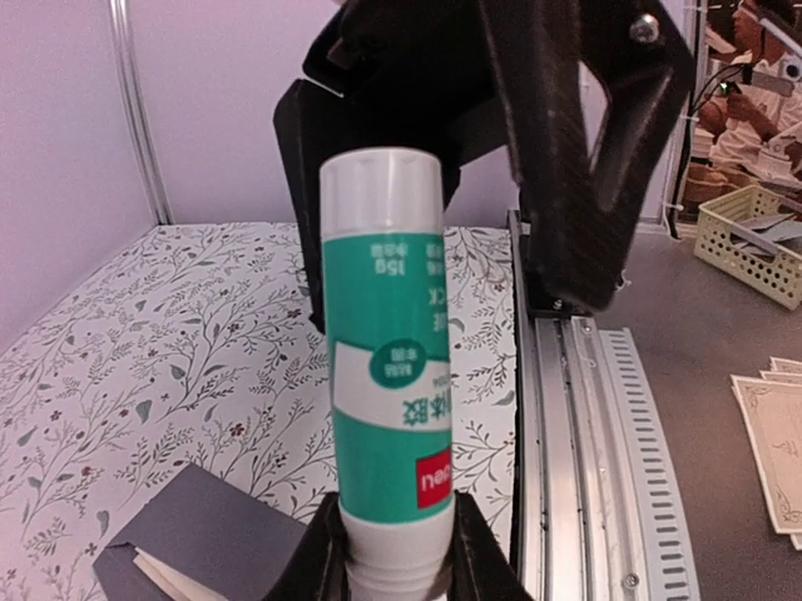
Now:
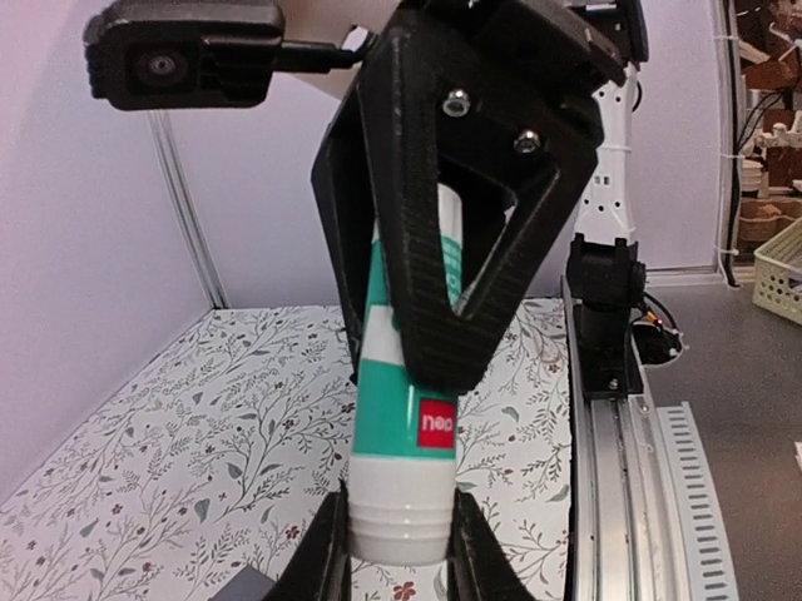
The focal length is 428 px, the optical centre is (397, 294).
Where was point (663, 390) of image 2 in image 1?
[605, 316]
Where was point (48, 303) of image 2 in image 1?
out of view
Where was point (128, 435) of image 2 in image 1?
[68, 343]
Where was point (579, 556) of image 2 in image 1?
[526, 458]
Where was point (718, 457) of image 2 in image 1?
[659, 379]
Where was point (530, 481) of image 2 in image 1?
[476, 385]
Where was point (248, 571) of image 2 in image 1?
[191, 469]
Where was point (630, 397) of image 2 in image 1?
[574, 318]
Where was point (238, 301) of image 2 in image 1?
[184, 217]
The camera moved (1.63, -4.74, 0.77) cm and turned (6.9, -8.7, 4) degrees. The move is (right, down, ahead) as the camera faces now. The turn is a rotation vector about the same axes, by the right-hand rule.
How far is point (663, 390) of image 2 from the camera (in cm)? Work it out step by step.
Same point in image 1: (605, 316)
Lens distortion: too large to triangulate
Estimated depth ~ 40.1 cm
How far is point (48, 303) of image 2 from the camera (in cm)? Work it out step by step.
Same point in image 1: out of view, so can't triangulate
Estimated depth ~ 53.5 cm
